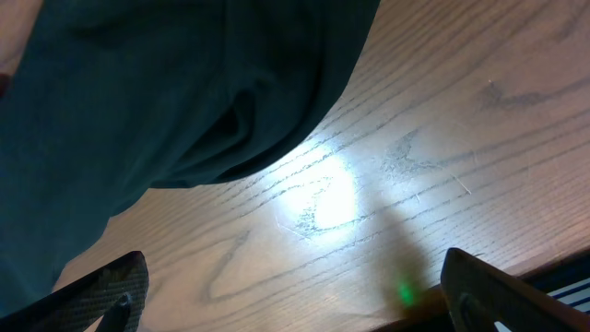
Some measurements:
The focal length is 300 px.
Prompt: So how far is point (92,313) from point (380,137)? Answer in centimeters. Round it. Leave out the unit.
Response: 20

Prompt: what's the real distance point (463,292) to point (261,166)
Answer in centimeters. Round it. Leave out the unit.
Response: 17

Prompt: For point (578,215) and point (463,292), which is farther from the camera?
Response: point (578,215)

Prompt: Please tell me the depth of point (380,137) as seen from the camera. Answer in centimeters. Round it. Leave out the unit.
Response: 22

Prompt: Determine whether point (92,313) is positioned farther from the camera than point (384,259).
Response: No.

